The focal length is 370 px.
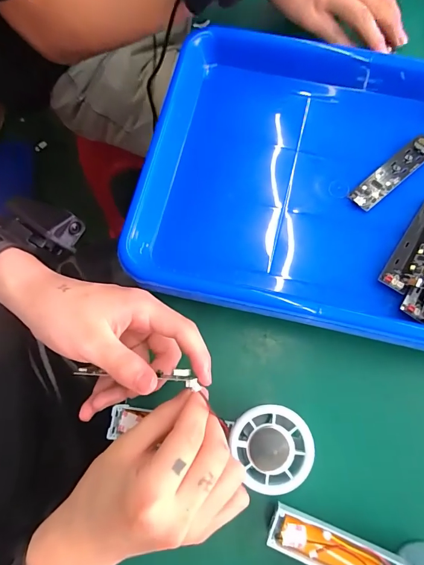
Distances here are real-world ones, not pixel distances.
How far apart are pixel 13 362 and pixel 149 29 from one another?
35.6 centimetres

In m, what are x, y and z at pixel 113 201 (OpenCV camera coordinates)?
(-0.217, -0.175, 0.875)

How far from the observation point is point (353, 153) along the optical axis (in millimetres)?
341

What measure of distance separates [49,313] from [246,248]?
0.534 ft

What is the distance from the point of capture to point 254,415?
25.3cm

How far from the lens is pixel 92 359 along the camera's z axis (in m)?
0.251

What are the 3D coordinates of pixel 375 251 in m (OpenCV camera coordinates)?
(0.142, -0.024, 0.312)

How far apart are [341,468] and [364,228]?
20.6 centimetres

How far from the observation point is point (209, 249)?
331mm

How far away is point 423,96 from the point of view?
348 millimetres

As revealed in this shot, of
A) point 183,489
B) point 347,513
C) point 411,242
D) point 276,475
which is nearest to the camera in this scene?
point 183,489

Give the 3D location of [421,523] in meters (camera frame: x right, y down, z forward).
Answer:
(0.164, 0.188, 0.262)

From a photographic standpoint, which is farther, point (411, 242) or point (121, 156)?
point (121, 156)

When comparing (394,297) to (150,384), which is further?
(394,297)

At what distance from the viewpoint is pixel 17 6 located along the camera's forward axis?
15.71 inches

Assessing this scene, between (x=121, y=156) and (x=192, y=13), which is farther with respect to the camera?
(x=121, y=156)

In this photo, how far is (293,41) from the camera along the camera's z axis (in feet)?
1.154

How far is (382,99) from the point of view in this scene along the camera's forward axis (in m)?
0.352

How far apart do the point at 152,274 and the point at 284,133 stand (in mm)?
186

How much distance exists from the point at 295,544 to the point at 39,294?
0.830 ft

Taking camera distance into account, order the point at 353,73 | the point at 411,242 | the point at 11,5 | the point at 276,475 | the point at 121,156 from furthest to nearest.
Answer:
1. the point at 121,156
2. the point at 11,5
3. the point at 353,73
4. the point at 411,242
5. the point at 276,475

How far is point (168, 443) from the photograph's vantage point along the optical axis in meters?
0.212
